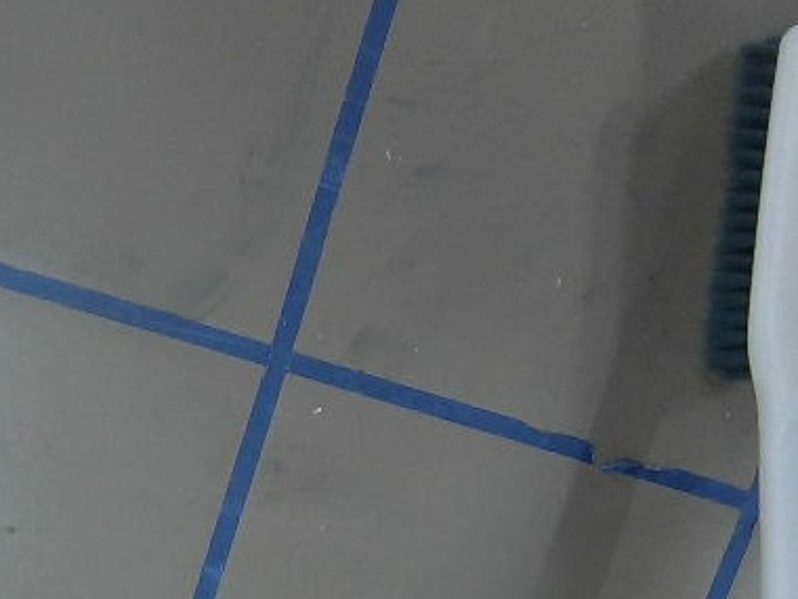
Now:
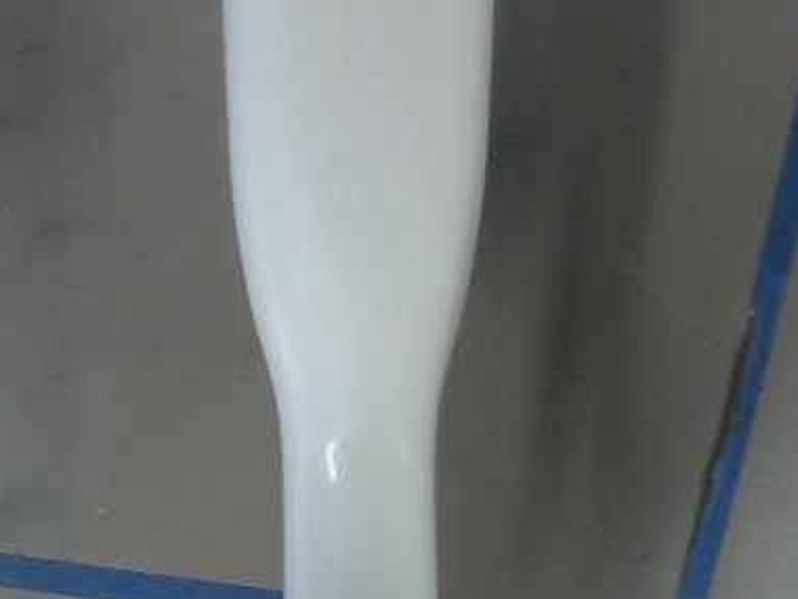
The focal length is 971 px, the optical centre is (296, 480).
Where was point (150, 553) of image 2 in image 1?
[439, 383]
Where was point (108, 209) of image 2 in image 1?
[457, 163]
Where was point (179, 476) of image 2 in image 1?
[467, 336]
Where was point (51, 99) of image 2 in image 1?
[438, 93]
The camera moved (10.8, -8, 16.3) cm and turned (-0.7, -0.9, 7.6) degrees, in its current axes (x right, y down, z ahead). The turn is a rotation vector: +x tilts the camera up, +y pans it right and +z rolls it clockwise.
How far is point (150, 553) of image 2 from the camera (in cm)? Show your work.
Match in image 1: (439, 383)
Lens distortion: small
Without the rotation = (439, 383) rotated by (0.7, 0.9, -7.6) degrees = (440, 352)
Shift in x = 440 − 150 = 290 px
Pixels from centre = 440 − 296 = 144 px
Depth = (focal length × move right − pixels from centre × move ahead) ÷ shift = (971 × 10.8 − 144 × 16.3) ÷ 290 = (10486.8 − 2347.2) ÷ 290 = 8139.6 ÷ 290 = 28.1 cm
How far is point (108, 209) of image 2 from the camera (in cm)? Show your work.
Match in image 1: (457, 163)
Lens distortion: small
Without the rotation = (457, 163) rotated by (0.7, 0.9, -7.6) degrees = (429, 129)
Shift in x = 429 − 108 = 321 px
Pixels from centre = 429 − 296 = 133 px
Depth = (focal length × move right − pixels from centre × move ahead) ÷ shift = (971 × 10.8 − 133 × 16.3) ÷ 321 = (10486.8 − 2167.9) ÷ 321 = 8318.9 ÷ 321 = 25.9 cm
